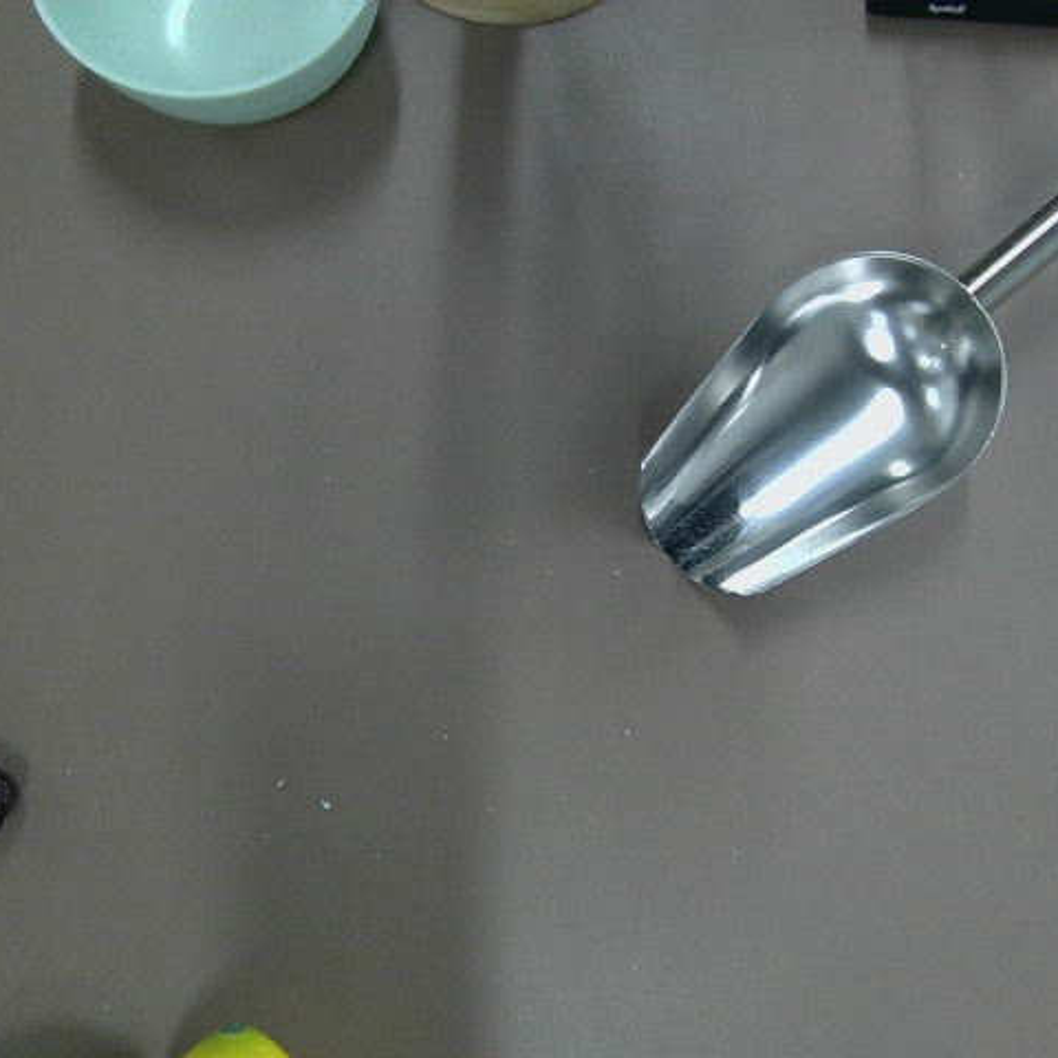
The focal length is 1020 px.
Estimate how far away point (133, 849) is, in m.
0.385
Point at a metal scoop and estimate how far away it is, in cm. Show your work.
Position in the image: (856, 397)
Edges: (832, 264), (995, 428)
Size in pixels = √((995 − 832)² + (428 − 264)²) = 231 px
Physical size ≈ 8.7 cm
Distance from the camera = focal length × physical size / size in pixels = 1020 × 8.7 / 231 = 38.4 cm
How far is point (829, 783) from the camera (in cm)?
39.7
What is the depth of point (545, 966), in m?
0.383
